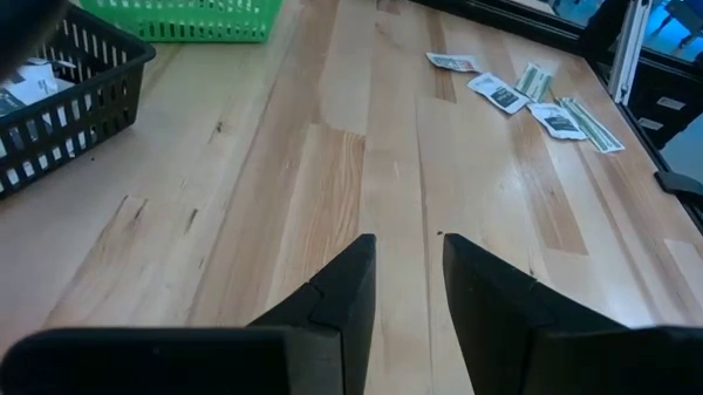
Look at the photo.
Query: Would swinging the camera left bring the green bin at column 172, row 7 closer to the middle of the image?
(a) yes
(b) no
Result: (a)
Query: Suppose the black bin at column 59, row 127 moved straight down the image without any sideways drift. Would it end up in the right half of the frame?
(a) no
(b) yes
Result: (a)
